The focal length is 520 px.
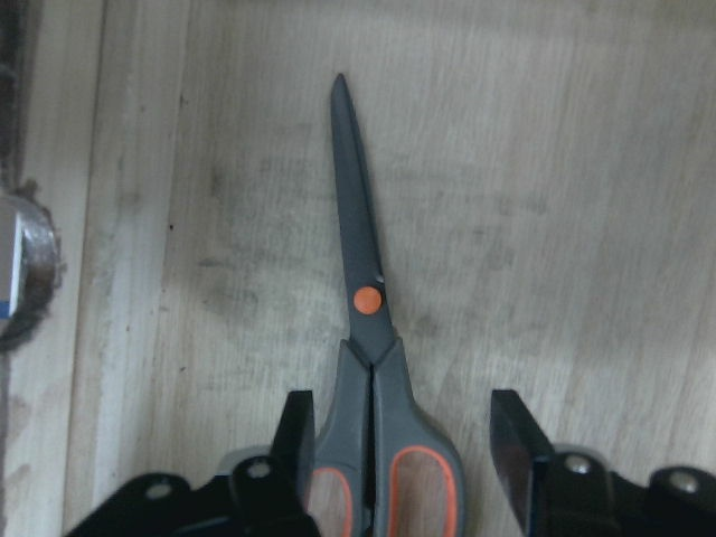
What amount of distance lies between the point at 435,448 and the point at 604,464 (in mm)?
80

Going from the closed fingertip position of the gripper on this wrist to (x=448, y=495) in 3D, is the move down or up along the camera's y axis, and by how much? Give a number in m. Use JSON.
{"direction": "down", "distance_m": 0.025}

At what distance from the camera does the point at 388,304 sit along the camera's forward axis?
0.190 meters

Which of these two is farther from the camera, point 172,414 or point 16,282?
point 172,414

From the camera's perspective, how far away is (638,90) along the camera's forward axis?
7.10 inches

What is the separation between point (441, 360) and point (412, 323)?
0.018 meters

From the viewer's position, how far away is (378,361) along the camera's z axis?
0.184 meters

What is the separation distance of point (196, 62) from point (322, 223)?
7.3 cm

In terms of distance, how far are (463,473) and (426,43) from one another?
0.155 m

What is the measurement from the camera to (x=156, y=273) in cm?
18.8

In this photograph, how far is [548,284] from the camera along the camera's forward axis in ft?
0.616

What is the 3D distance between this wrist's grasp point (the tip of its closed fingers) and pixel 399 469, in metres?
0.036

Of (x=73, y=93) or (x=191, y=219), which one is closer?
(x=73, y=93)

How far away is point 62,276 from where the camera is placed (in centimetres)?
14.8

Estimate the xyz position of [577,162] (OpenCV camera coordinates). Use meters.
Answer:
(0.076, -0.037, 0.183)

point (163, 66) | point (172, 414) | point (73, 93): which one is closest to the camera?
point (73, 93)

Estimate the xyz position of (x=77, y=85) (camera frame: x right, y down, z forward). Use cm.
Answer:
(-7.8, -5.0, 14.1)

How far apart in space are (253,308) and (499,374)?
0.310 feet

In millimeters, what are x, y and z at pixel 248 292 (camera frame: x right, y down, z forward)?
(-42, 10, 193)

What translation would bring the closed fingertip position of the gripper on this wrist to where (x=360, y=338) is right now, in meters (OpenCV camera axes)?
(-0.013, -0.033, 0.026)

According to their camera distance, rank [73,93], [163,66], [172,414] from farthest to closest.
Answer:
[172,414]
[163,66]
[73,93]

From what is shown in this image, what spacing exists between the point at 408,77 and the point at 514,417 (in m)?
0.118

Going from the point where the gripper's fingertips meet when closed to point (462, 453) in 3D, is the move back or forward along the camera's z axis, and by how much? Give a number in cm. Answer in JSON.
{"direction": "forward", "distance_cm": 3.4}

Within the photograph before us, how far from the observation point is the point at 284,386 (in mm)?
196

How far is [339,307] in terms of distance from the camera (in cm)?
19.2

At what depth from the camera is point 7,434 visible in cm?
13.5

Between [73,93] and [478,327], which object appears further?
[478,327]
